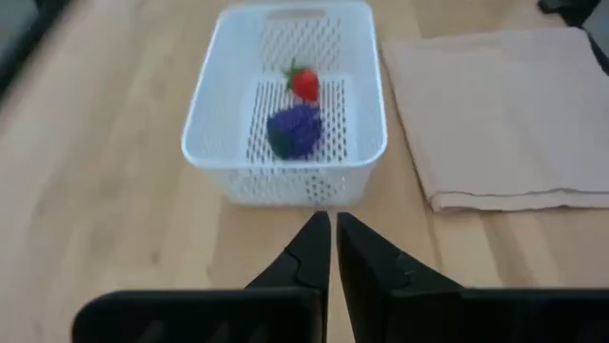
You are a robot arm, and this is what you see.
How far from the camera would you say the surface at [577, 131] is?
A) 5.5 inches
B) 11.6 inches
B

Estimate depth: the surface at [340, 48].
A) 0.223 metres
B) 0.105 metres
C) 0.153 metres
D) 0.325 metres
D

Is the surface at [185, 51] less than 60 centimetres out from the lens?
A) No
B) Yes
B

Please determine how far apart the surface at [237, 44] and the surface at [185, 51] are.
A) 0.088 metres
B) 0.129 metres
B

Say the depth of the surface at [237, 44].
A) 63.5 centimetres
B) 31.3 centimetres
B

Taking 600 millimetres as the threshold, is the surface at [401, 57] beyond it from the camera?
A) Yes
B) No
B

